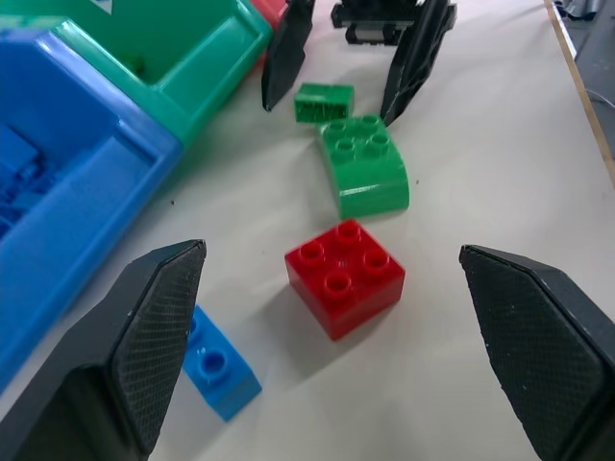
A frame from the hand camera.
1. need distance the surface at 314,148 to the red block at 345,277
Round it.
About 10 centimetres.
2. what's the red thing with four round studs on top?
it's a red toy building block.
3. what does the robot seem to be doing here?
sorting toys by colour
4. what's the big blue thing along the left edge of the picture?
it's a blue plastic bin.
5. What's the 3D distance the surface at 225,162 to the surface at 107,303? Round it.
Looks like 15 centimetres.
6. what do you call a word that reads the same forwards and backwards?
a palindrome
